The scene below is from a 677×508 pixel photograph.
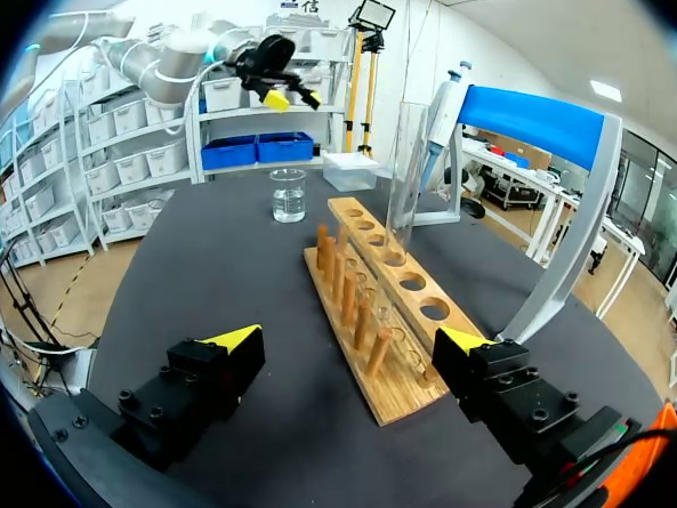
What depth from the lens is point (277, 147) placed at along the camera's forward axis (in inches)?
61.63

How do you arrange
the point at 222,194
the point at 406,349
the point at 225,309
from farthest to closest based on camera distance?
the point at 222,194
the point at 225,309
the point at 406,349

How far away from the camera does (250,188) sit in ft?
1.853

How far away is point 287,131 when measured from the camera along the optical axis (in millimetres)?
2064

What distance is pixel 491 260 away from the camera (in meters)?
0.347

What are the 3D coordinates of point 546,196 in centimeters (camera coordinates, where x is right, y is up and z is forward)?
(337.0, 89.8, 274.9)

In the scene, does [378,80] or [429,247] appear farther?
[378,80]

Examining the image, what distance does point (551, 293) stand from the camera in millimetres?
159

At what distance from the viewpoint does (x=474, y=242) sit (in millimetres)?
393

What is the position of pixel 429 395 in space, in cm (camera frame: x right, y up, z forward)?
(7.3, -11.7, 16.2)

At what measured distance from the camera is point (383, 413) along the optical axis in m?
0.152

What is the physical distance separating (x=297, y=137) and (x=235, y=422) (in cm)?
216.2

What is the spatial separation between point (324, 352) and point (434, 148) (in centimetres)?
29.5

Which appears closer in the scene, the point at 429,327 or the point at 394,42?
the point at 429,327

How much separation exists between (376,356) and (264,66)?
458 mm

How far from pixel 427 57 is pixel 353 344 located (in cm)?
304.2

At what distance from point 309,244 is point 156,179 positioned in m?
1.793

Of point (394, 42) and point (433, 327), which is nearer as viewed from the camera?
point (433, 327)

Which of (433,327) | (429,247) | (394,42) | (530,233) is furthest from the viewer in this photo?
(530,233)

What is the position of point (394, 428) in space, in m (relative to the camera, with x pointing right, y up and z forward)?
(0.042, -0.140, 0.152)

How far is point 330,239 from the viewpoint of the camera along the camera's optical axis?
0.244 metres

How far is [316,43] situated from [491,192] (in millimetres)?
2750

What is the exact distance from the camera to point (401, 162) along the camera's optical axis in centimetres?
14.7
